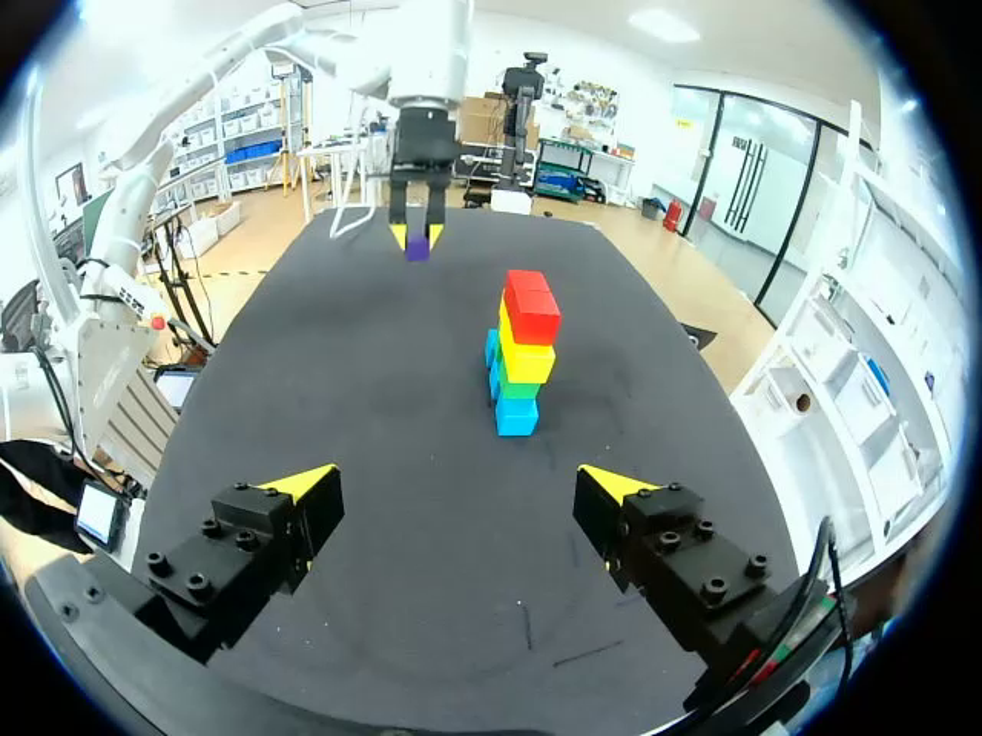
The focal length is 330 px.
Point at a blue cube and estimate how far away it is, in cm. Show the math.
Position in the image: (516, 414)
Edges: (496, 417), (537, 417)
Apparent span = 537 − 496 = 41 px
Actual span ≈ 3.5 cm
Distance = focal length × actual span ÷ apparent span = 330 × 3.5 ÷ 41 = 28.2 cm
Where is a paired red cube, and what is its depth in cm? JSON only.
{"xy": [530, 302], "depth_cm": 23.3}
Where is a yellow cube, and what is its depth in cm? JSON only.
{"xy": [527, 361], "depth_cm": 23.8}
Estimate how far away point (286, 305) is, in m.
0.388
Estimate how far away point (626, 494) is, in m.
0.076
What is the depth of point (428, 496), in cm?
23.5
